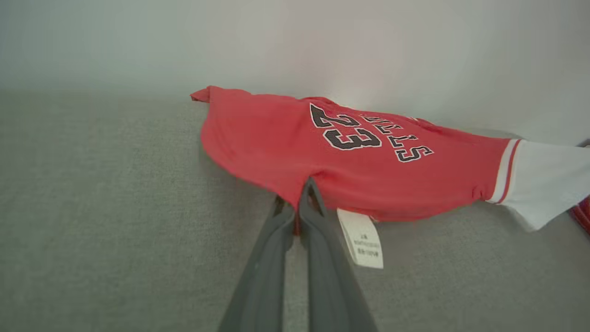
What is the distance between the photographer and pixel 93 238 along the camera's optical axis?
0.13 m

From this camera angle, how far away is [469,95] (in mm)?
535

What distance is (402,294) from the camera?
157 mm

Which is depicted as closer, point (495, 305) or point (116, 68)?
point (495, 305)

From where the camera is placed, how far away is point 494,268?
19.6 cm

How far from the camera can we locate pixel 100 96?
0.710 feet

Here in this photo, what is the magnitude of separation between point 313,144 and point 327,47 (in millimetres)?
221

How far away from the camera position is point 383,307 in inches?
5.84

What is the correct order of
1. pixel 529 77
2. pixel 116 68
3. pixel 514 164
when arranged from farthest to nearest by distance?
pixel 529 77, pixel 116 68, pixel 514 164

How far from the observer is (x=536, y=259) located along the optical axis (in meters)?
0.22

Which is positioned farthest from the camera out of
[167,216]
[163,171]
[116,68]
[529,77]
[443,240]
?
[529,77]

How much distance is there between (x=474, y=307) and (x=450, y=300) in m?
0.02

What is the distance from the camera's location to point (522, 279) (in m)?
0.20

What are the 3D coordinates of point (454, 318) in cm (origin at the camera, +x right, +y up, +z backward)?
(11.7, -11.6, -15.7)

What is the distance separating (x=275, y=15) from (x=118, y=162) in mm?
273

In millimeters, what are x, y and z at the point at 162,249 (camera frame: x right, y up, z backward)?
(-80, -55, -136)

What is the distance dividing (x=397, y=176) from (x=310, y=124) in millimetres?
106

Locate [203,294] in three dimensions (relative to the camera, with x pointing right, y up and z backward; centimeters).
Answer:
(-5.2, -7.7, -12.6)

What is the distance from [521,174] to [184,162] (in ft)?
1.07

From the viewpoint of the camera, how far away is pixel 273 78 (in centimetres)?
39.0

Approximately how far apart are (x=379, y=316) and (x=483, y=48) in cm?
53.8

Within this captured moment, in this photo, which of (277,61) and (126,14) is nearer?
(126,14)
